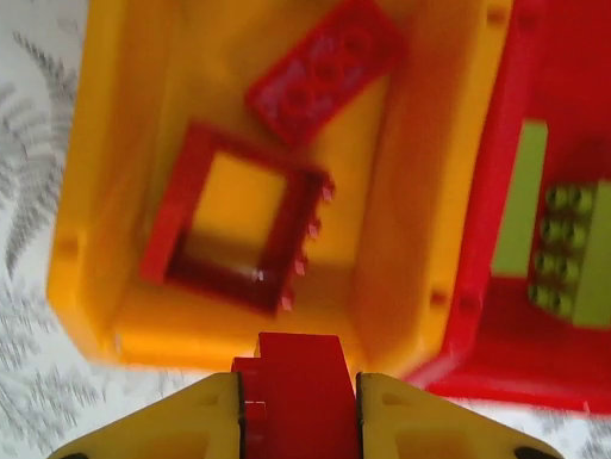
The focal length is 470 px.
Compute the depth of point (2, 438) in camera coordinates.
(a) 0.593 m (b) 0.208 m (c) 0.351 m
(b) 0.208 m
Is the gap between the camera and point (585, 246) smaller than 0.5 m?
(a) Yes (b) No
(a) Yes
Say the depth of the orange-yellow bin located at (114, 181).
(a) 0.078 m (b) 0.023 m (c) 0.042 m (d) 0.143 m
(d) 0.143 m
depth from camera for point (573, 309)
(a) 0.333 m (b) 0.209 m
(b) 0.209 m
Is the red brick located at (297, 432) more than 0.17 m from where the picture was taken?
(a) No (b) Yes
(a) No
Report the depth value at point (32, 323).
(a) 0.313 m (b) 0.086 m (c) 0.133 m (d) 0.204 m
(d) 0.204 m
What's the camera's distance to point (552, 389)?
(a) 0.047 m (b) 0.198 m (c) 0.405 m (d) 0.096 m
(b) 0.198 m
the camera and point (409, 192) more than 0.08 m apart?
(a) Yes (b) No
(a) Yes
